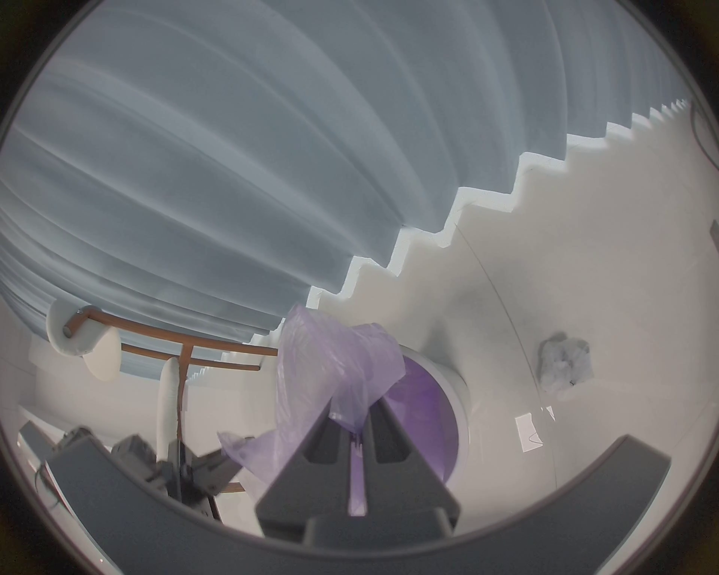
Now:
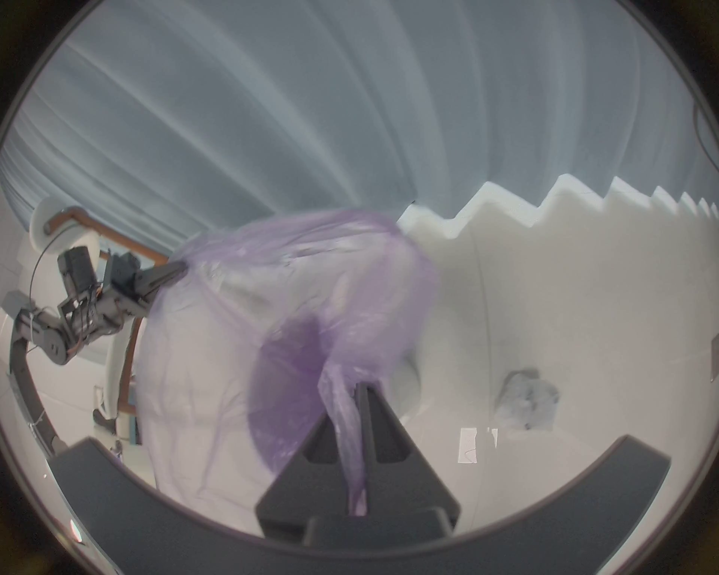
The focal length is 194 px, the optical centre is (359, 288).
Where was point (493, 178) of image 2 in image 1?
[464, 183]
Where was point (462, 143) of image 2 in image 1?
[430, 163]
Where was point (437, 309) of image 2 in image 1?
[456, 313]
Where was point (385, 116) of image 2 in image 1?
[358, 162]
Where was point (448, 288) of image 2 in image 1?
[460, 291]
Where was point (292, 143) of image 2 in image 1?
[282, 206]
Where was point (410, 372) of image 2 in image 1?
[455, 376]
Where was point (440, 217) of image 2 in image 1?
[430, 232]
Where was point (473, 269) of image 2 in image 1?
[475, 267]
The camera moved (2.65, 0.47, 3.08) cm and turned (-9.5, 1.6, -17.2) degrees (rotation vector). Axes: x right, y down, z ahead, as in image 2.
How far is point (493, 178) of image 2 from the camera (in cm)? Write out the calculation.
In image 1: (464, 183)
Lens distortion: too large to triangulate
Depth ≈ 34.9 cm
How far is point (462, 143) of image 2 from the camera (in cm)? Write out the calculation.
In image 1: (430, 163)
Lens distortion: too large to triangulate
Depth ≈ 24.8 cm
